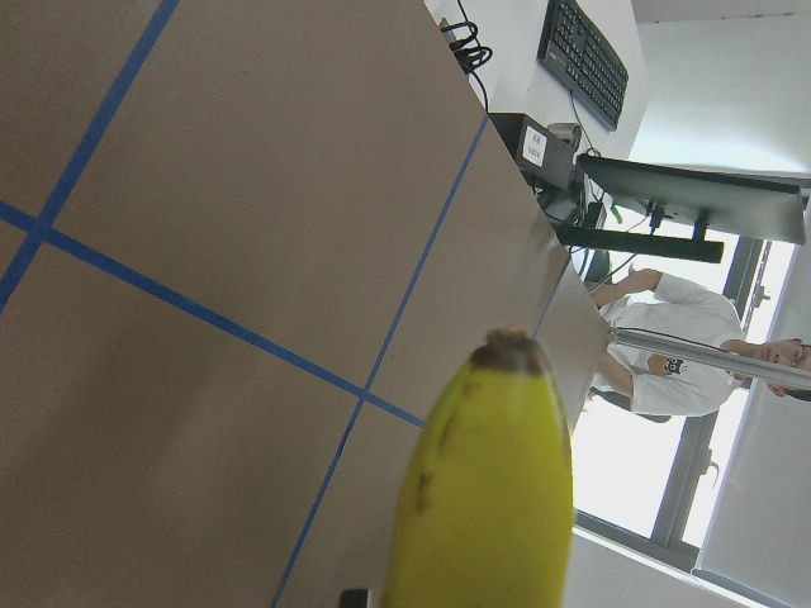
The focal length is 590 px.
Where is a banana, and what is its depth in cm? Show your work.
Position in the image: (485, 513)
Edges: (410, 463), (572, 487)
Size in pixels = √((572 - 410)² + (487 - 463)²) = 164 px
Physical size ≈ 3.5 cm
Depth = focal length × physical size / size in pixels = 590 × 3.5 / 164 = 12.6 cm
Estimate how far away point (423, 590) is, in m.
0.124
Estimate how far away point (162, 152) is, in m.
0.434
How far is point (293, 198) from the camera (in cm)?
54.3
